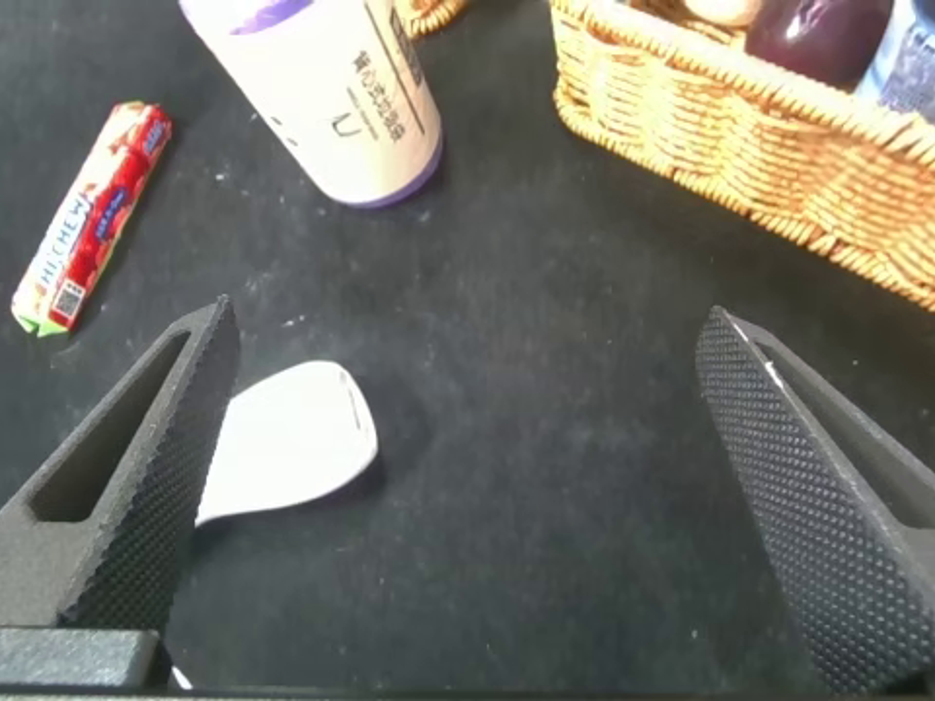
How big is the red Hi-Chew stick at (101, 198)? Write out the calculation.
True span: about 13.2 cm
Opposite edges: (33, 332), (149, 105)
Span in pixels = sqrt((149 - 33)^2 + (332 - 105)^2) = 255 px
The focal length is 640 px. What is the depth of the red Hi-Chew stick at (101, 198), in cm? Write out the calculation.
Distance = focal length * true span / span in pixels = 640 * 13.2 / 255 = 33.1 cm
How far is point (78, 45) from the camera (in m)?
0.406
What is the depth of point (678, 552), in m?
0.201
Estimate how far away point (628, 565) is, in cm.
20.4
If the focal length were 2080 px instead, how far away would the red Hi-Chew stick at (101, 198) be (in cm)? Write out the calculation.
Distance = focal length * true span / span in pixels = 2080 * 13.2 / 255 = 107.7 cm
